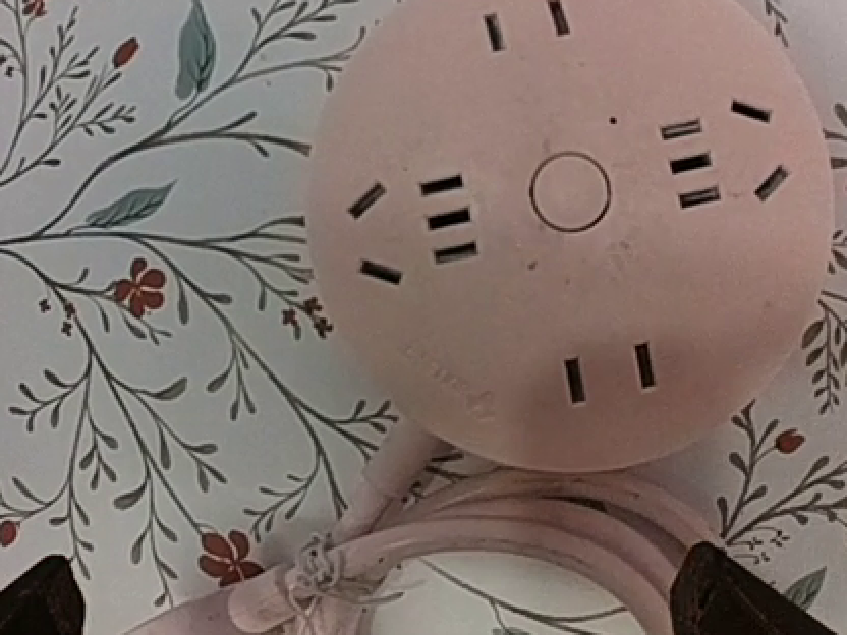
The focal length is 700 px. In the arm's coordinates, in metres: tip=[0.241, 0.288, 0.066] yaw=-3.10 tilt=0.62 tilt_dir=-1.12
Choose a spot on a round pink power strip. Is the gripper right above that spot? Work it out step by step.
Round pink power strip: pixel (573, 210)
Spot straight below the gripper: (425, 537)
Error right in the picture ≈ 0.030 m
Error up in the picture ≈ 0.060 m
Picture right, in the arm's axes = (cos(yaw), sin(yaw)) = (cos(-3.10), sin(-3.10)) = (-0.999, -0.042)
Picture up, in the arm's axes = (-sin(yaw), cos(yaw)) = (0.042, -0.999)
Move = error right × picture right + error up × picture up = 0.030 × (-0.999, -0.042) + 0.060 × (0.042, -0.999) = (-0.027, -0.061) m
New position = tip + move = (0.241, 0.288) + (-0.027, -0.061) = (0.214, 0.227) m
Length of the move = √((-0.027)² + (-0.061)²) = 0.067 m
Lined up (within 0.02 m)? 0.067 ≥ 0.02, so no
